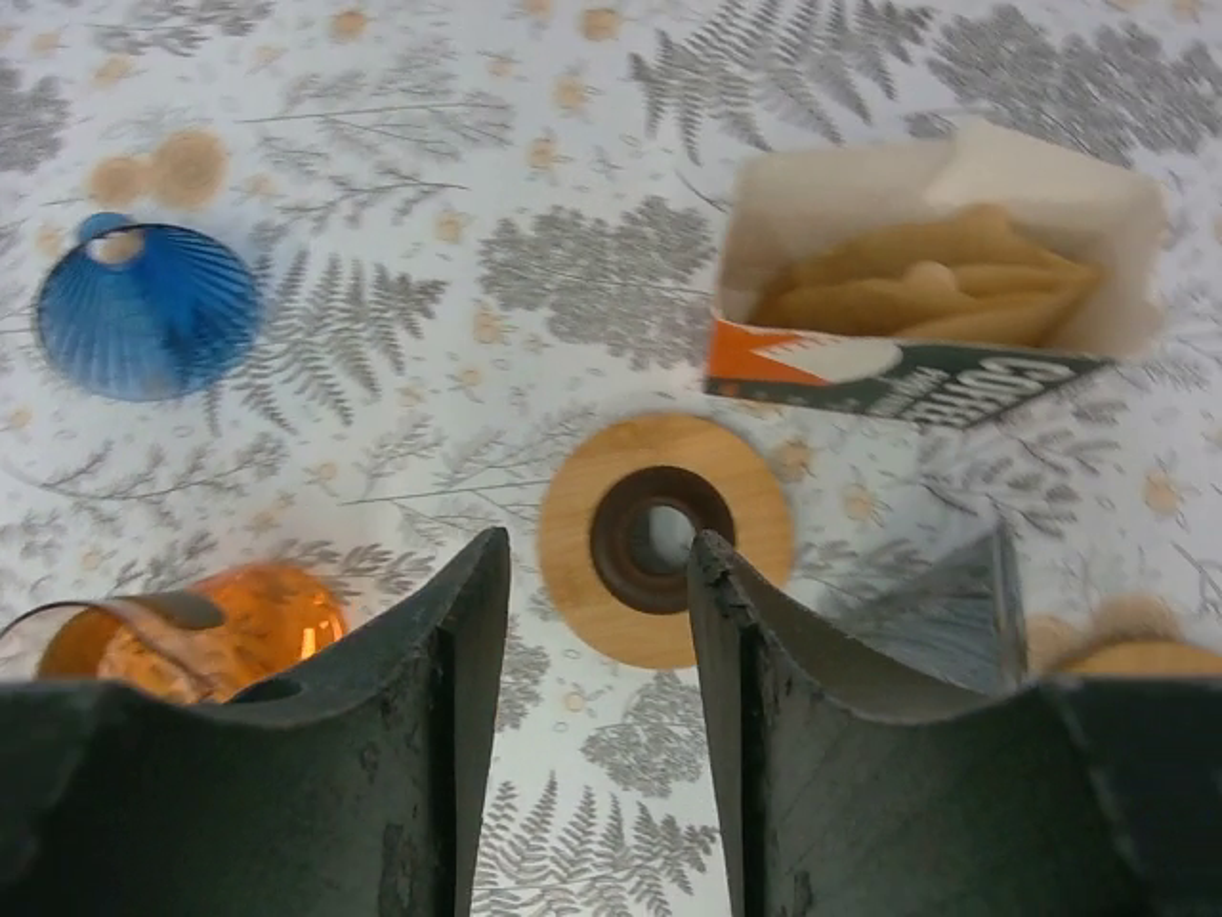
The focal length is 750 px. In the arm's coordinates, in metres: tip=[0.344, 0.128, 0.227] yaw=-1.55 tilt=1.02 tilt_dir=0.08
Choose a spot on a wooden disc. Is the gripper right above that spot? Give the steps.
Wooden disc: pixel (697, 453)
Going straight down, the gripper lands at: (644, 556)
Error right in the picture ~ 0.026 m
Error up in the picture ~ 0.047 m
Picture right, in the arm's axes = (cos(yaw), sin(yaw)) = (cos(-1.55), sin(-1.55)) = (0.021, -1.000)
Picture up, in the arm's axes = (-sin(yaw), cos(yaw)) = (1.000, 0.021)
Move = error right * picture right + error up * picture up = 0.026 * (0.021, -1.000) + 0.047 * (1.000, 0.021) = (0.048, -0.025) m
Goal = tip + move = (0.344, 0.128) + (0.048, -0.025) = (0.392, 0.103) m
Distance to move = sqrt(0.048**2 + (-0.025)**2) = 0.054 m
Lined up (within 0.02 m)? 0.054 >= 0.02, so no
